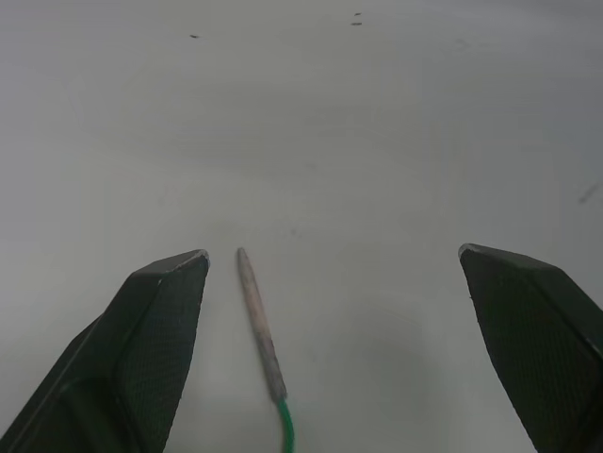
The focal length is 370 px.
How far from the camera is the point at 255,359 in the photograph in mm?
123

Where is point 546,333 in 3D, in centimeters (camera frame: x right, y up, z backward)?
(4.4, -1.9, -6.6)

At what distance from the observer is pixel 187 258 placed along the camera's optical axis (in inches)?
3.62

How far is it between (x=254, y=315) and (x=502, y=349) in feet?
0.26

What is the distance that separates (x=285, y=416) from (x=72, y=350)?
7.0 centimetres

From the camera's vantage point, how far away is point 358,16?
23.0cm

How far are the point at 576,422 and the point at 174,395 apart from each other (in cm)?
7.3

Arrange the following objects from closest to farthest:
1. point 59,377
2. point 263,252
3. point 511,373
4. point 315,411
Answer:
point 59,377, point 511,373, point 315,411, point 263,252

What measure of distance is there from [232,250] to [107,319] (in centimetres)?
8.0

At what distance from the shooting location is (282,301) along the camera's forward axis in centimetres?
13.3

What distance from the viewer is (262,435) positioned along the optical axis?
0.11 m

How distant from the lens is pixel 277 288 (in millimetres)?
136

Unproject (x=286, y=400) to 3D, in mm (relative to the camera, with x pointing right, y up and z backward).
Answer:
(-4, -55, -116)

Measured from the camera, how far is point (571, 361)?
0.06 metres

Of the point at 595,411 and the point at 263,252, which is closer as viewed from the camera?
the point at 595,411

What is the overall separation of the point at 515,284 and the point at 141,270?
7.6cm

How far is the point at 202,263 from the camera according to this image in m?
0.10

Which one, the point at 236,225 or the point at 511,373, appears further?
the point at 236,225

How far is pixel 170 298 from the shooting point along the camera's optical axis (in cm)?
7.5

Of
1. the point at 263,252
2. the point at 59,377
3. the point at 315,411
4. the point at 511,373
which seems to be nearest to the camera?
the point at 59,377

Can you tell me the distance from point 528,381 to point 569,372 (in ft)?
0.04

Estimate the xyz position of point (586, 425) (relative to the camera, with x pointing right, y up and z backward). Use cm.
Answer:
(4.6, -3.2, -5.8)

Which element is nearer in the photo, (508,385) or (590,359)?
(590,359)
